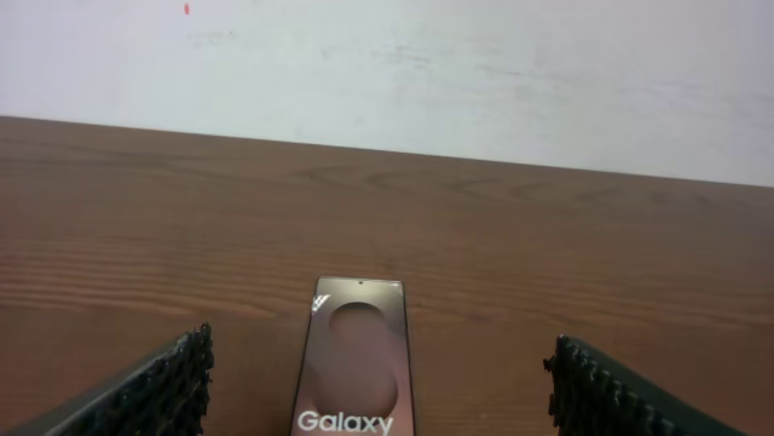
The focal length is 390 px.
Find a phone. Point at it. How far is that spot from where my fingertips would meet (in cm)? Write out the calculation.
Where the fingertips would meet: pixel (386, 358), depth ≈ 9.5 cm
Phone: pixel (353, 393), depth ≈ 25.6 cm
Forward = object depth − fingertip depth = 25.6 − 9.5 = 16.1 cm
Right of the fingertips ≈ -2.3 cm
Down from the fingertips ≈ 8.0 cm
Straight-line distance = √(forward² + right² + down²) = √(16.1² + (-2.3)² + 8.0²) = 18.1 cm
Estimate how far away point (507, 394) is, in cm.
28.2
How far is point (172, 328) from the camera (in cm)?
28.8
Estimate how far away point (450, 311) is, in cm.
34.4
